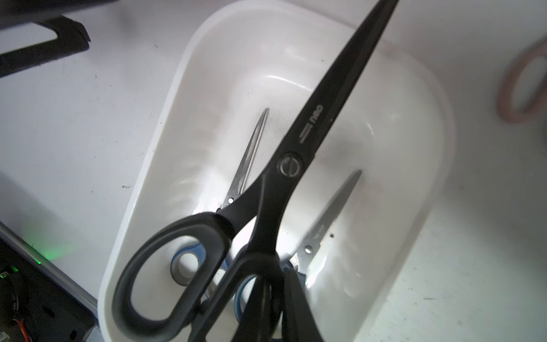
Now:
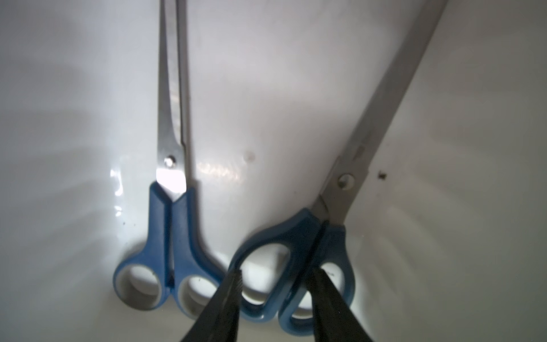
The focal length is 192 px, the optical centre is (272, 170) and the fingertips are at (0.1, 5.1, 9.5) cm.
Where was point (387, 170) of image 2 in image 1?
[334, 233]
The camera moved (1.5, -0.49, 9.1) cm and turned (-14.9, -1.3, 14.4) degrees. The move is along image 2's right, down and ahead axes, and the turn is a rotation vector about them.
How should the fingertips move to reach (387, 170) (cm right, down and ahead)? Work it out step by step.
Same point in image 1: (334, 233)
Lens distortion: small
With the camera's turn undone = (334, 233) rotated by (14.9, 1.3, -14.4) degrees = (344, 165)
Shift in x = 344 - 387 = -43 px
Pixels from centre = 344 - 272 = 72 px
Depth = (focal length * move right - pixels from centre * move ahead) / shift = (192 * 1.5 - 72 * 9.1) / (-43) = (288 - 655.2) / (-43) = -367.2 / (-43) = 8.5 cm
Right of the camera = (x - centre x) * depth / focal length = (387 - 272) * 8.5 / 192 = 5.1 cm
Down from the camera = (y - centre y) * depth / focal length = (170 - 170) * 8.5 / 192 = 0.0 cm
Offset = (right, down, depth) - fingertips = (5.1, 0.0, 8.5) - (0.1, 5.1, 9.5) = (5.0, -5.1, -1.0) cm
Is that point where the fingertips would close? no
